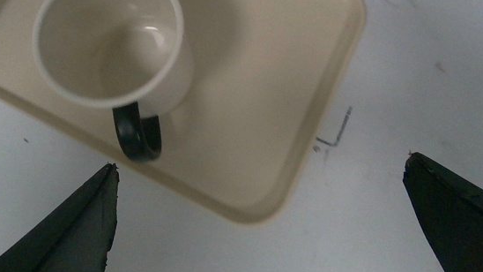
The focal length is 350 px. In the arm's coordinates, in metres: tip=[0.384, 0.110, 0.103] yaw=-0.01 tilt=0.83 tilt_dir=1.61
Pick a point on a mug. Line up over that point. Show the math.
Mug: pixel (107, 40)
Where the gripper would land: (238, 187)
Gap right in the picture ≈ -0.111 m
Gap up in the picture ≈ 0.119 m
Picture right, in the arm's axes = (cos(yaw), sin(yaw)) = (cos(-0.01), sin(-0.01)) = (1.000, -0.010)
Picture up, in the arm's axes = (-sin(yaw), cos(yaw)) = (0.010, 1.000)
Move = gap right × picture right + gap up × picture up = -0.111 × (1.000, -0.010) + 0.119 × (0.010, 1.000) = (-0.110, 0.120) m
New position = tip + move = (0.384, 0.110) + (-0.110, 0.120) = (0.274, 0.230) m
Length of the move = √((-0.110)² + 0.120²) = 0.163 m
Lined up already (within 0.02 m)? 0.163 ≥ 0.02, so no
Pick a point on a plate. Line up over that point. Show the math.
Plate: pixel (288, 84)
Where the gripper would land: (238, 187)
Gap right in the picture ≈ 0.042 m
Gap up in the picture ≈ 0.083 m
Picture right, in the arm's axes = (cos(yaw), sin(yaw)) = (cos(-0.01), sin(-0.01)) = (1.000, -0.010)
Picture up, in the arm's axes = (-sin(yaw), cos(yaw)) = (0.010, 1.000)
Move = gap right × picture right + gap up × picture up = 0.042 × (1.000, -0.010) + 0.083 × (0.010, 1.000) = (0.043, 0.083) m
New position = tip + move = (0.384, 0.110) + (0.043, 0.083) = (0.427, 0.193) m
Length of the move = √(0.043² + 0.083²) = 0.093 m
Lined up already (within 0.02 m)? 0.093 ≥ 0.02, so no
